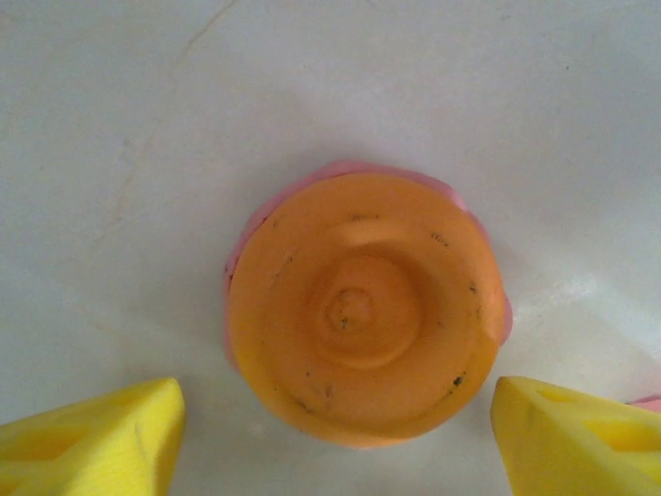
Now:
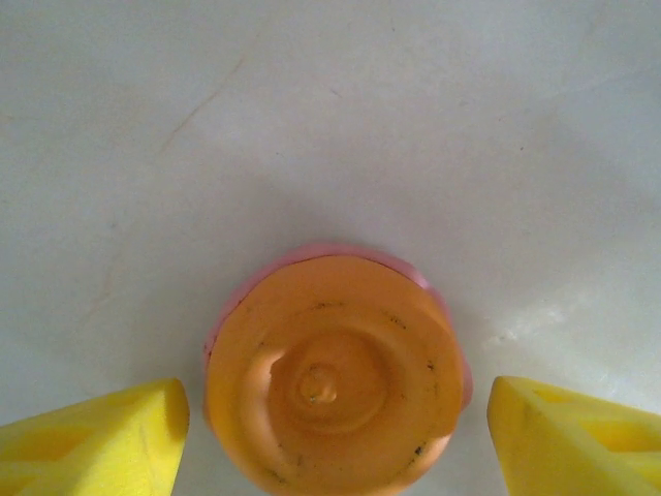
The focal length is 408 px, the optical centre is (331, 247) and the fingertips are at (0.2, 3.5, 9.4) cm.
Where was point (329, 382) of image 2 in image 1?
[361, 307]
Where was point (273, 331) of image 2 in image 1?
[303, 245]
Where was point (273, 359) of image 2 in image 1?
[302, 275]
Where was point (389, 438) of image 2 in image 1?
[425, 369]
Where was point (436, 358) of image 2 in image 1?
[479, 279]
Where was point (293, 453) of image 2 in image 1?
[322, 383]
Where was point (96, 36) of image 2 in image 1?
out of view
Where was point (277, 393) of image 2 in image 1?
[305, 316]
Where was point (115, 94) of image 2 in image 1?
out of view
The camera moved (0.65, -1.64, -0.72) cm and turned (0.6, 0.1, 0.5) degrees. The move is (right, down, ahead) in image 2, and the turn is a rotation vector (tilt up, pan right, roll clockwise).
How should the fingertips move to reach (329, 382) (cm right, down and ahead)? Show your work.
Same point in image 1: (361, 307)
Lens distortion: small
Corrected for the turn = (361, 307) rotated by (-0.6, -0.1, -0.5) degrees = (361, 311)
Shift in y = 311 - 382 = -71 px
Pixels from centre = 311 - 247 = 64 px
Depth = (focal length * move down - pixels from centre * move ahead) / shift = (408 * (-1.64) - 64 * (-0.72)) / (-71) = (-669.12 - (-46.08)) / (-71) = -623.04 / (-71) = 8.8 cm
Right of the camera = (x - centre x) * depth / focal length = (329 - 331) * 8.8 / 408 = 0.0 cm
Down from the camera = (y - centre y) * depth / focal length = (382 - 247) * 8.8 / 408 = 2.9 cm
From the fingertips = (right, down, depth) - fingertips = (0.0, 2.9, 8.8) - (0.2, 3.5, 9.4) = (-0.2, -0.6, -0.6) cm
If I closed now, would that point be between the fingertips? yes
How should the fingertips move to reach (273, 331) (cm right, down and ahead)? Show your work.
Same point in image 1: (303, 245)
Lens distortion: small
Corrected for the turn = (303, 245) rotated by (-0.6, -0.1, -0.5) degrees = (302, 250)
Shift in y = 250 - 331 = -81 px
Pixels from centre = 250 - 247 = 3 px
Depth = (focal length * move down - pixels from centre * move ahead) / shift = (408 * (-1.64) - 3 * (-0.72)) / (-81) = (-669.12 - (-2.16)) / (-81) = -666.96 / (-81) = 8.2 cm
Right of the camera = (x - centre x) * depth / focal length = (273 - 331) * 8.2 / 408 = -1.2 cm
Down from the camera = (y - centre y) * depth / focal length = (331 - 247) * 8.2 / 408 = 1.7 cm
From the fingertips = (right, down, depth) - fingertips = (-1.2, 1.7, 8.2) - (0.2, 3.5, 9.4) = (-1.4, -1.8, -1.2) cm
If I closed now, would that point be between the fingertips? no
